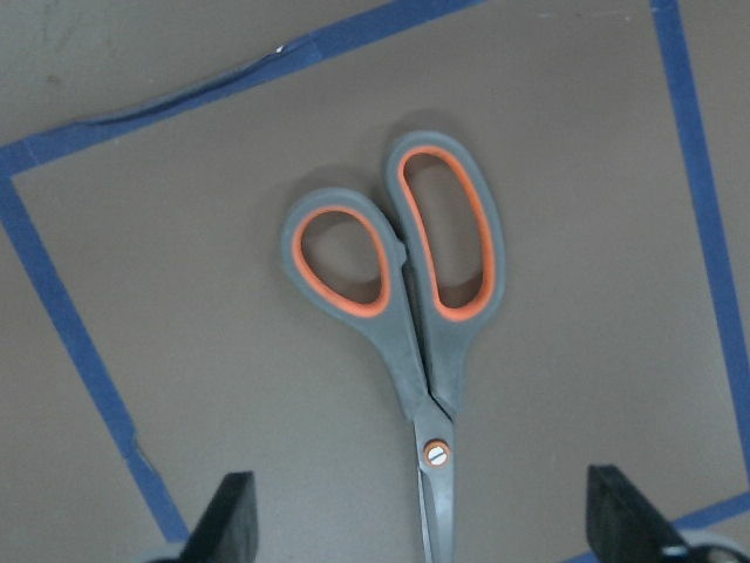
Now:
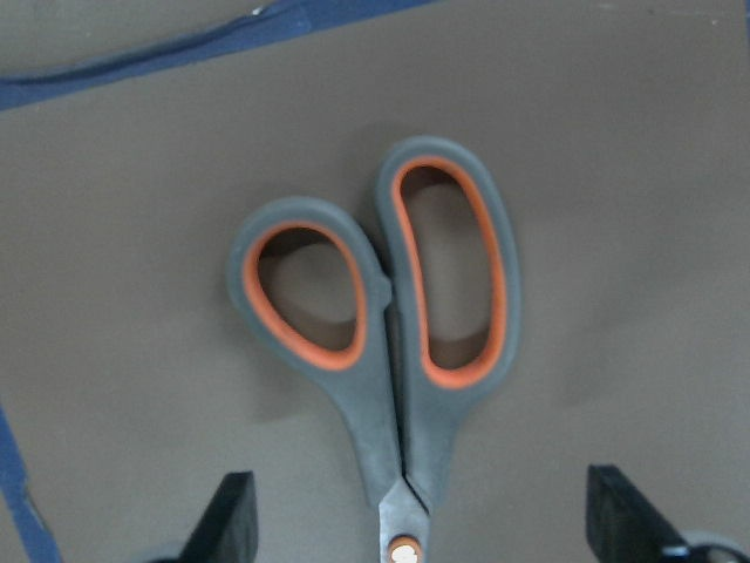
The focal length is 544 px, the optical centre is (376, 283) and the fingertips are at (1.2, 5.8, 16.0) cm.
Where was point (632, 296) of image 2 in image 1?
[588, 236]
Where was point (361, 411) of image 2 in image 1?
[392, 346]
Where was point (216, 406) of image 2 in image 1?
[279, 357]
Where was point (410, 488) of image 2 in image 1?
[436, 402]
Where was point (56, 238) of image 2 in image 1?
[142, 241]
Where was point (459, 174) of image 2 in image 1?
[448, 157]
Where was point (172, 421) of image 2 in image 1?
[246, 373]
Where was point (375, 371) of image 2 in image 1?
[400, 314]
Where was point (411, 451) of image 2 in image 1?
[433, 372]
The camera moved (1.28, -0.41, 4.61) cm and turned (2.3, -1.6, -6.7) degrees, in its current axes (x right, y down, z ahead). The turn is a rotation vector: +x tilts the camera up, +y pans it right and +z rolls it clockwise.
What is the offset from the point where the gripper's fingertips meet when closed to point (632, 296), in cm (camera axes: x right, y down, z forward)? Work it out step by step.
In image 1: (588, 236)
Lens distortion: small
Corrected for the turn = (588, 236) rotated by (-2.3, 1.6, 6.7) degrees = (608, 284)
Shift in x = 608 - 632 = -24 px
Pixels from centre = 608 - 376 = 232 px
Depth = (focal length * move right - pixels from centre * move ahead) / shift = (544 * 1.28 - 232 * 4.61) / (-24) = (696.32 - 1069.52) / (-24) = -373.2 / (-24) = 15.5 cm
Right of the camera = (x - centre x) * depth / focal length = (632 - 376) * 15.5 / 544 = 7.3 cm
Down from the camera = (y - centre y) * depth / focal length = (296 - 283) * 15.5 / 544 = 0.4 cm
From the fingertips = (right, down, depth) - fingertips = (7.3, 0.4, 15.5) - (1.2, 5.8, 16.0) = (6.1, -5.4, -0.5) cm
Between the fingers? no
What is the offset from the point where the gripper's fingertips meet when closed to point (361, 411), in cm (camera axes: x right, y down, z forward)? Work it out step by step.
In image 1: (392, 346)
Lens distortion: small
Corrected for the turn = (392, 346) rotated by (-2.3, 1.6, 6.7) degrees = (399, 371)
Shift in y = 371 - 411 = -40 px
Pixels from centre = 371 - 283 = 88 px
Depth = (focal length * move down - pixels from centre * move ahead) / shift = (544 * (-0.41) - 88 * 4.61) / (-40) = (-223.04 - 405.68) / (-40) = -628.72 / (-40) = 15.7 cm
Right of the camera = (x - centre x) * depth / focal length = (361 - 376) * 15.7 / 544 = -0.4 cm
Down from the camera = (y - centre y) * depth / focal length = (411 - 283) * 15.7 / 544 = 3.7 cm
From the fingertips = (right, down, depth) - fingertips = (-0.4, 3.7, 15.7) - (1.2, 5.8, 16.0) = (-1.6, -2.1, -0.3) cm
Between the fingers? no
